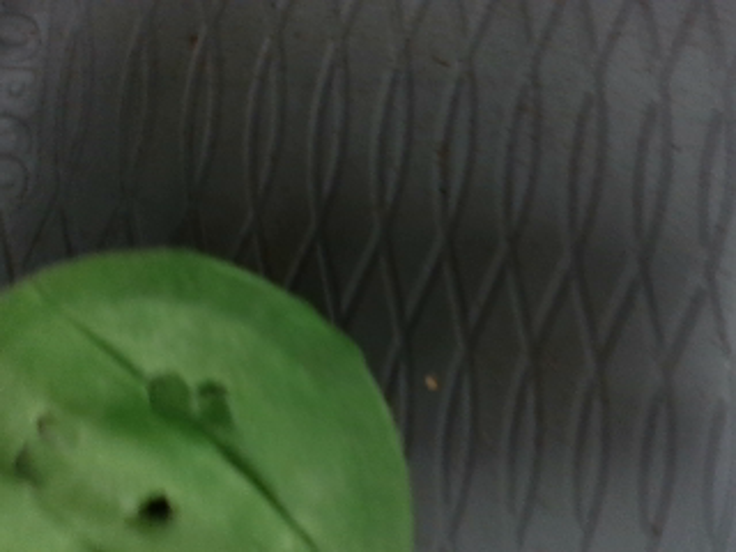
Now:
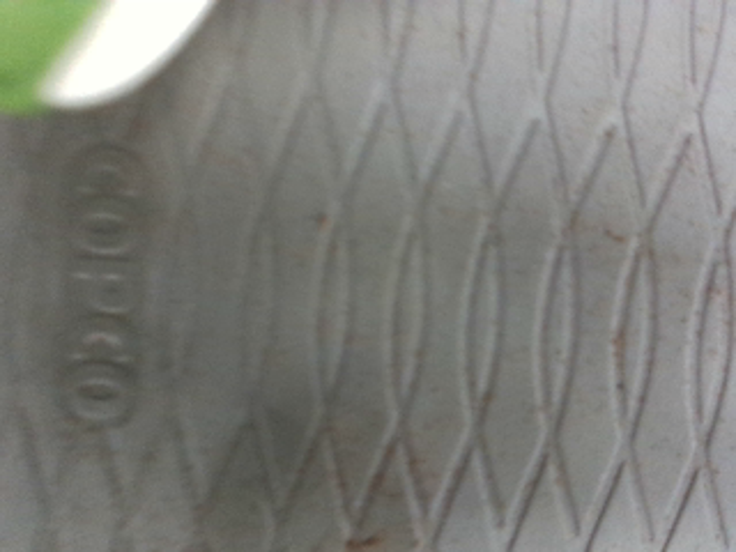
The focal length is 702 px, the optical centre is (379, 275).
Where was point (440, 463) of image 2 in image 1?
[290, 251]
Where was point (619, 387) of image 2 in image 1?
[441, 192]
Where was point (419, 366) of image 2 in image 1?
[275, 168]
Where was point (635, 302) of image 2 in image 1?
[457, 119]
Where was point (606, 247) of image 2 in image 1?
[434, 71]
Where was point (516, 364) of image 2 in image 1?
[356, 169]
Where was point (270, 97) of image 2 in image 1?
out of view
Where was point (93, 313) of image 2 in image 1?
out of view
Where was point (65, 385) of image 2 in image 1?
out of view
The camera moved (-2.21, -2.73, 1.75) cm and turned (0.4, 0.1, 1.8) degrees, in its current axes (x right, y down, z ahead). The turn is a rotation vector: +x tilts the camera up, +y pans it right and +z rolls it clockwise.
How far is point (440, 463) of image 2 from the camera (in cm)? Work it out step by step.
In image 1: (290, 251)
Lens distortion: small
With the camera's turn undone = (290, 251) rotated by (-0.4, -0.1, -1.8) degrees = (288, 259)
Parallax in y = 259 − 463 = -204 px
Pixels from centre = 259 − 275 = -16 px
Depth = (focal length × move down − pixels from centre × move ahead) ÷ parallax = (702 × (-2.73) − (-16) × 1.75) ÷ (-204) = (-1916.46 − (-28)) ÷ (-204) = -1888.46 ÷ (-204) = 9.3 cm
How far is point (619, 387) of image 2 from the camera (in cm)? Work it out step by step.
In image 1: (441, 192)
Lens distortion: small
With the camera's turn undone = (441, 192) rotated by (-0.4, -0.1, -1.8) degrees = (437, 195)
Parallax in y = 195 − 387 = -192 px
Pixels from centre = 195 − 275 = -80 px
Depth = (focal length × move down − pixels from centre × move ahead) ÷ parallax = (702 × (-2.73) − (-80) × 1.75) ÷ (-192) = (-1916.46 − (-140)) ÷ (-192) = -1776.46 ÷ (-192) = 9.3 cm
